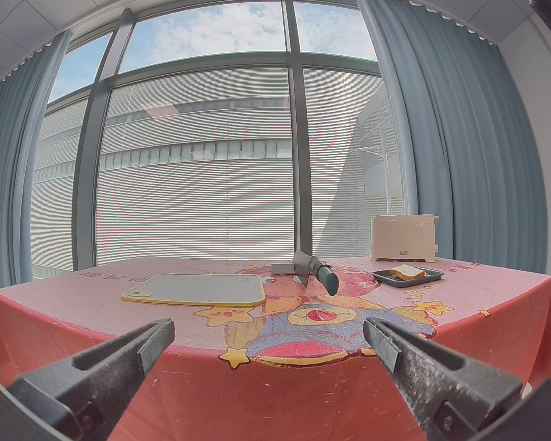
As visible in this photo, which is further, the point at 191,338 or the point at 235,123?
the point at 235,123

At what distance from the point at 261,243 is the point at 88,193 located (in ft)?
4.113

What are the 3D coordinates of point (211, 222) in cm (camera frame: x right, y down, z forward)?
(-36.8, 1.1, 114.1)

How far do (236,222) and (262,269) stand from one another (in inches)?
23.70

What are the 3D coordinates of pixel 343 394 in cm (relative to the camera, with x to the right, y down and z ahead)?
(7.3, 17.8, 16.7)

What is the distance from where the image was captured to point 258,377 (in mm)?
165

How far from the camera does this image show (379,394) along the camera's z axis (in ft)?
0.556

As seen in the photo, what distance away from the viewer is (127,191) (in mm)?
1134

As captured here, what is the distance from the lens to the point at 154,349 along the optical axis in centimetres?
7.4

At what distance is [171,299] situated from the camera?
29.9 centimetres

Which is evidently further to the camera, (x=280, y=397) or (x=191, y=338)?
(x=191, y=338)

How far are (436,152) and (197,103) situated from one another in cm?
142.1

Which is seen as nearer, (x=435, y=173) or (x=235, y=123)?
(x=435, y=173)

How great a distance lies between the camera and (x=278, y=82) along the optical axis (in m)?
1.156

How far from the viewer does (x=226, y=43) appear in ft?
3.765

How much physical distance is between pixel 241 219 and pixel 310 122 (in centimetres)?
69.3

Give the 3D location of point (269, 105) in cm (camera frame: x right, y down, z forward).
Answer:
(-3.2, -70.2, 115.5)

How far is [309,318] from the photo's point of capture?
0.261 meters

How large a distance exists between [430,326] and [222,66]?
157.2 centimetres

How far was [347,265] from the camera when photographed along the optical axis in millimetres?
630

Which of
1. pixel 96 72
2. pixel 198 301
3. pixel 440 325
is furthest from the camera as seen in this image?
pixel 96 72

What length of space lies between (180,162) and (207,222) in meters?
0.404

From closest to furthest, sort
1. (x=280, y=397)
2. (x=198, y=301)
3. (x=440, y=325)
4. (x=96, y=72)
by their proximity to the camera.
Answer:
(x=280, y=397) → (x=440, y=325) → (x=198, y=301) → (x=96, y=72)
